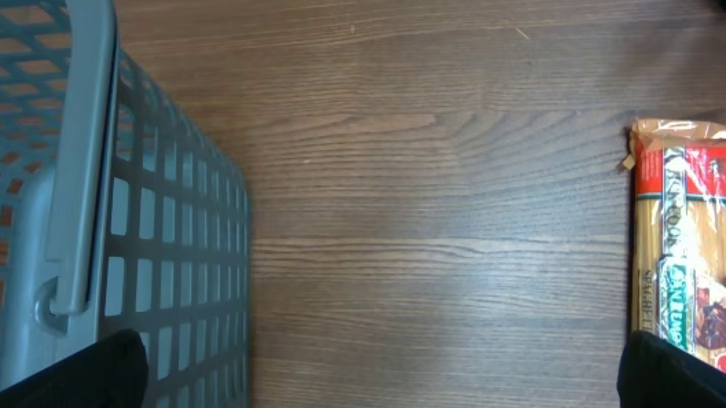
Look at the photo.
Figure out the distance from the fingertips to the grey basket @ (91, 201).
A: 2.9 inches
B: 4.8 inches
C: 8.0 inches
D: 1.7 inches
B

